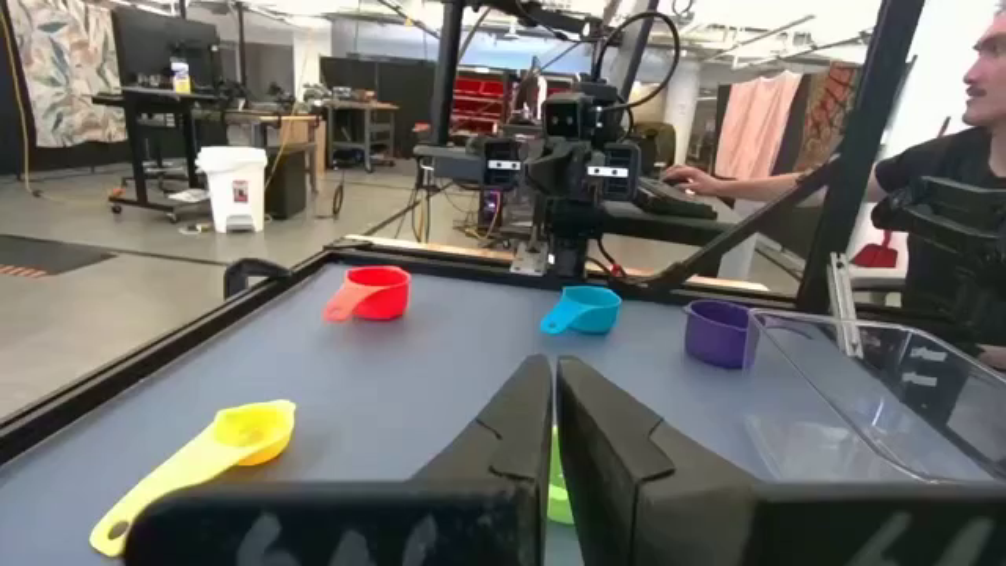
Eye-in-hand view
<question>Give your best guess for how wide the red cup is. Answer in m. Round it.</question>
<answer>0.09 metres</answer>
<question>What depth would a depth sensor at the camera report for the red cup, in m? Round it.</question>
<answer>0.58 metres</answer>
